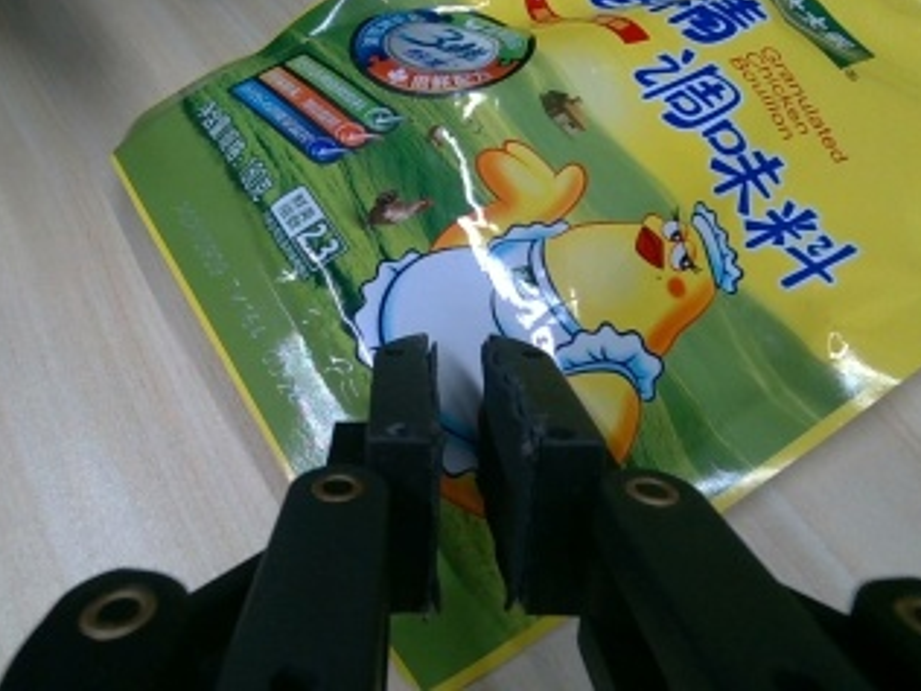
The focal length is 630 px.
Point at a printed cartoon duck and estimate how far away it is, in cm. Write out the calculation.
Location: (593, 290)
Edges: (435, 246), (654, 390)
Apparent span = √((654 - 435)² + (390 - 246)²) = 262 px
Real span ≈ 4.8 cm
Depth = focal length · real span / apparent span = 630 · 4.8 / 262 = 11.5 cm
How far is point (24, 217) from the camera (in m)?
0.160
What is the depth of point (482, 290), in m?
0.117
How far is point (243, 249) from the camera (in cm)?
12.9
